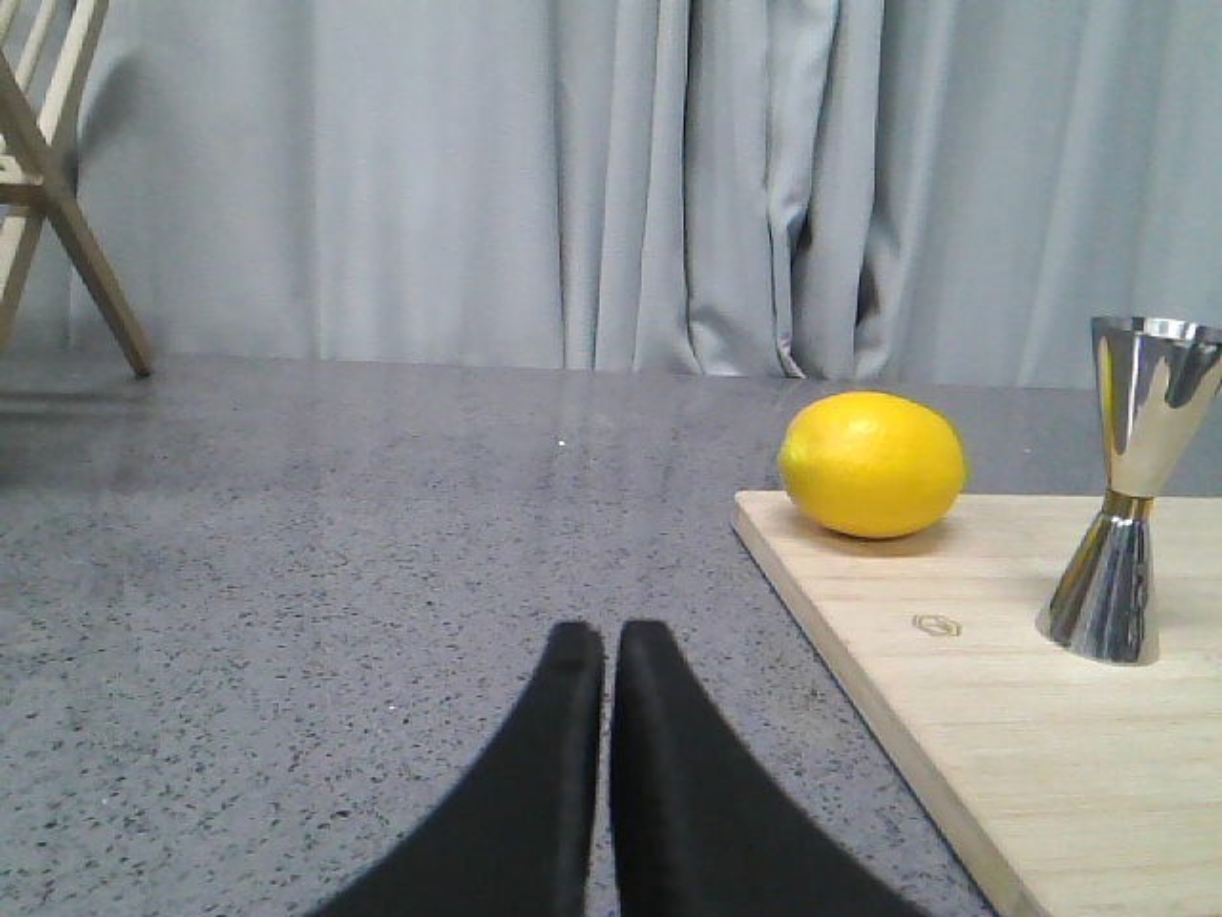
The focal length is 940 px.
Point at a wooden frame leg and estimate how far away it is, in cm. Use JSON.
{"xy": [60, 182], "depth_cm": 50.1}
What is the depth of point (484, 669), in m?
0.331
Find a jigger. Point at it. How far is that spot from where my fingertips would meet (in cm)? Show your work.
Where the fingertips would meet: at (608, 687), depth ≈ 11.6 cm
Jigger: at (1129, 491), depth ≈ 32.6 cm
Forward = object depth − fingertip depth = 32.6 − 11.6 = 21.0 cm
Right of the fingertips ≈ 17.8 cm
Down from the fingertips ≈ -0.8 cm
Straight-line distance = √(forward² + right² + down²) = √(21.0² + 17.8² + (-0.8)²) = 27.5 cm
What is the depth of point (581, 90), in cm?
73.9
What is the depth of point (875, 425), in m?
0.389
